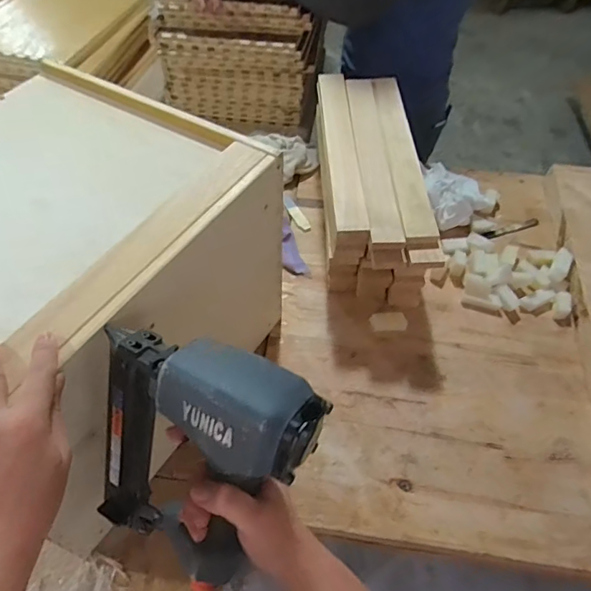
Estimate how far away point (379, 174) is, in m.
0.67
